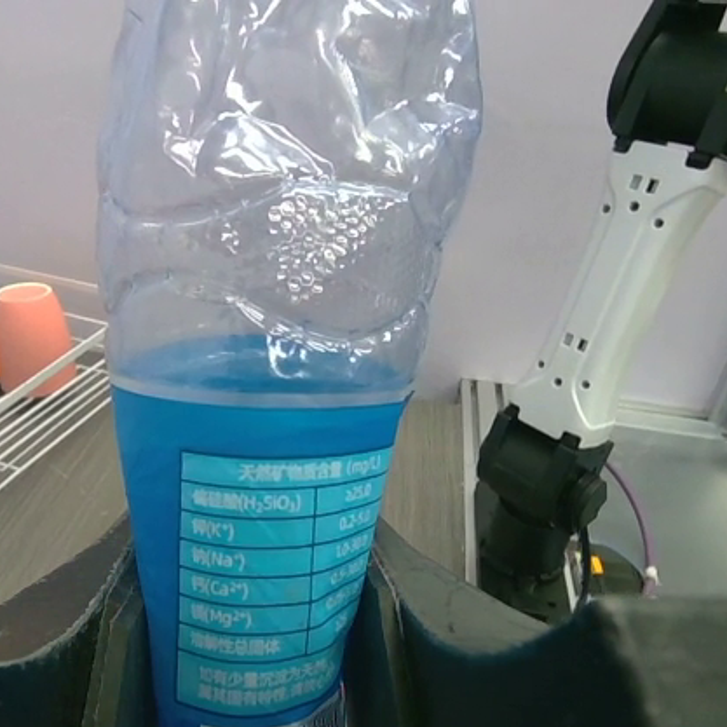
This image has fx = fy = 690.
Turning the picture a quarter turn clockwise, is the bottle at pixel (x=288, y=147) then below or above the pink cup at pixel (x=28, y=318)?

Below.

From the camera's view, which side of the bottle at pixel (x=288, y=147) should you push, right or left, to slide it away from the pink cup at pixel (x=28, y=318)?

Left.

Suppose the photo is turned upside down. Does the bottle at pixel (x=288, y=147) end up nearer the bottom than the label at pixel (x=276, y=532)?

Yes.

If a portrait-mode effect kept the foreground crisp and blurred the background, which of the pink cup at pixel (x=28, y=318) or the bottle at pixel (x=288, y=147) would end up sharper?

The bottle.

